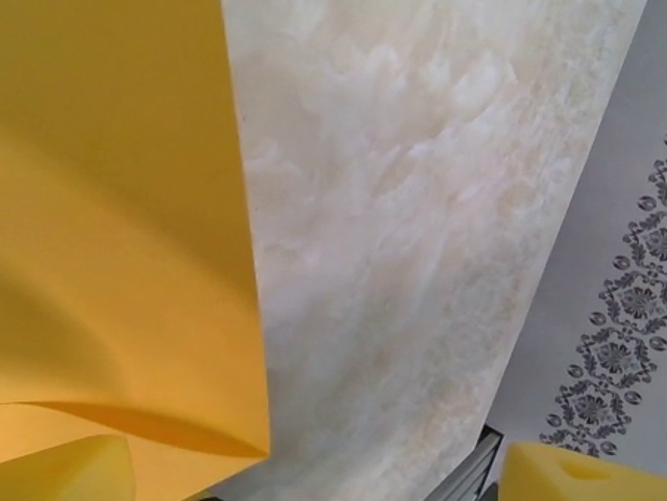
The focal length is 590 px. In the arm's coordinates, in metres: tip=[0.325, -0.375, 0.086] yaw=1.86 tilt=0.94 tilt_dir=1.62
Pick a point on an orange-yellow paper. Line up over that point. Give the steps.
Orange-yellow paper: at (51, 270)
Going straight down, the gripper lands at: (70, 297)
Gap right in the picture ≈ -0.002 m
Gap up in the picture ≈ 0.009 m
Picture right, in the arm's axes = (cos(yaw), sin(yaw)) = (cos(1.86), sin(1.86)) = (-0.285, 0.958)
Picture up, in the arm's axes = (-sin(yaw), cos(yaw)) = (-0.958, -0.285)
Move = gap right × picture right + gap up × picture up = -0.002 × (-0.285, 0.958) + 0.009 × (-0.958, -0.285) = (-0.008, -0.004) m
New position = tip + move = (0.325, -0.375) + (-0.008, -0.004) = (0.317, -0.379) m
Length of the move = √((-0.008)² + (-0.004)²) = 0.009 m
Lined up already (within 0.02 m)? 0.009 < 0.02, so yes
